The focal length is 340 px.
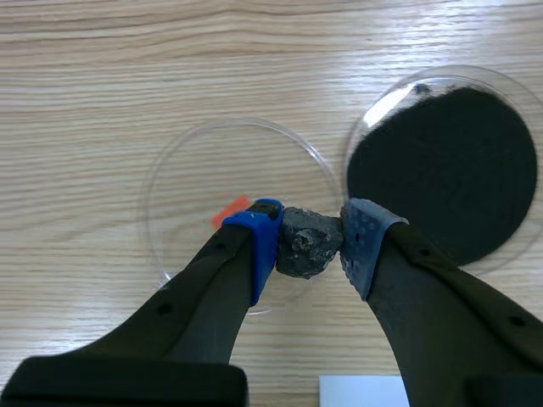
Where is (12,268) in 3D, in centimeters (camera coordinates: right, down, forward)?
(-13.5, 3.0, 17.0)

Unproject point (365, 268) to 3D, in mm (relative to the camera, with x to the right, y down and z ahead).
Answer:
(33, 21, 120)

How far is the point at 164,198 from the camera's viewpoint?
0.16 metres

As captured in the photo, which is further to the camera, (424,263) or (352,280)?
(352,280)

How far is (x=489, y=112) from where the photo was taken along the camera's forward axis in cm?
15.1

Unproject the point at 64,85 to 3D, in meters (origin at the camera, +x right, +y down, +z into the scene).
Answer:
(-0.104, -0.062, 0.164)

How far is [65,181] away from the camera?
0.17 m

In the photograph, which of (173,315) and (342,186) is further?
(342,186)

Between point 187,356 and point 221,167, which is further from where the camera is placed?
point 221,167

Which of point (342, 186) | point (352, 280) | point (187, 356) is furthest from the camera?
point (342, 186)

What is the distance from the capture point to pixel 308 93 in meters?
0.16

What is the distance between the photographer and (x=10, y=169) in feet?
0.55

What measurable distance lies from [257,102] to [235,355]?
0.12m

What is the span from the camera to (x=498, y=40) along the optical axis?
151 millimetres

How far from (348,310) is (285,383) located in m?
0.05

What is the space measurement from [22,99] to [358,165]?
0.554ft

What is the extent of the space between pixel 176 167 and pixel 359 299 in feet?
0.36

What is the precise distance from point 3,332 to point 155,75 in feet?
0.50

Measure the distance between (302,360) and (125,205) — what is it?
0.383ft

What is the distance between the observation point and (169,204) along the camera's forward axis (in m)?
0.16

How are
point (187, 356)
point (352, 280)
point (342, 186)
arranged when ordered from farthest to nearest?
point (342, 186) > point (352, 280) > point (187, 356)

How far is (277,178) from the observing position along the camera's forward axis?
160 millimetres

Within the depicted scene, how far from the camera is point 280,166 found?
16.0 centimetres
